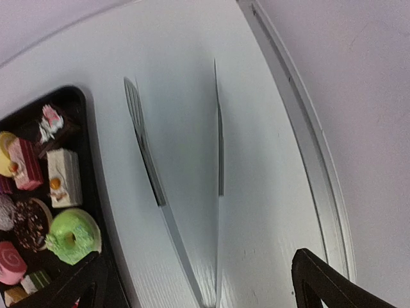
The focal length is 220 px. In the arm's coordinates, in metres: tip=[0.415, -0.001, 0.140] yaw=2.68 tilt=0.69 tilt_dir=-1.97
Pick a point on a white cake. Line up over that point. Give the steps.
White cake: pixel (64, 177)
Where the gripper would land: (206, 232)
Gap right in the image: about -0.156 m
Gap up in the image: about 0.055 m
Image right, in the arm's axes = (cos(yaw), sin(yaw)) = (cos(2.68), sin(2.68)) = (-0.895, 0.445)
Image up, in the arm's axes = (-sin(yaw), cos(yaw)) = (-0.445, -0.895)
Move = gap right * image right + gap up * image up = -0.156 * (-0.895, 0.445) + 0.055 * (-0.445, -0.895) = (0.115, -0.119) m
New position = tip + move = (0.415, -0.001) + (0.115, -0.119) = (0.530, -0.120) m
Length of the move = sqrt(0.115^2 + (-0.119)^2) = 0.165 m
Lined up already (within 0.02 m)? 0.165 >= 0.02, so no
